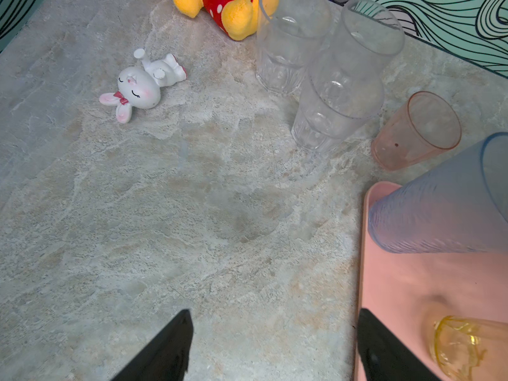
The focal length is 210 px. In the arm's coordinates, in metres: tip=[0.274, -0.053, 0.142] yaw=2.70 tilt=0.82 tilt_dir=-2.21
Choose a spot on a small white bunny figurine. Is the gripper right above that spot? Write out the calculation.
Small white bunny figurine: pixel (139, 87)
Going straight down, the gripper lands at: (244, 293)
Gap right in the picture ≈ -0.122 m
Gap up in the picture ≈ 0.193 m
Picture right, in the arm's axes = (cos(yaw), sin(yaw)) = (cos(2.70), sin(2.70)) = (-0.904, 0.427)
Picture up, in the arm's axes = (-sin(yaw), cos(yaw)) = (-0.427, -0.904)
Move = gap right × picture right + gap up × picture up = -0.122 × (-0.904, 0.427) + 0.193 × (-0.427, -0.904) = (0.028, -0.227) m
Goal = tip + move = (0.274, -0.053) + (0.028, -0.227) = (0.302, -0.280) m
Length of the move = √(0.028² + (-0.227)²) = 0.229 m
Lined up (within 0.02 m)? 0.229 ≥ 0.02, so no
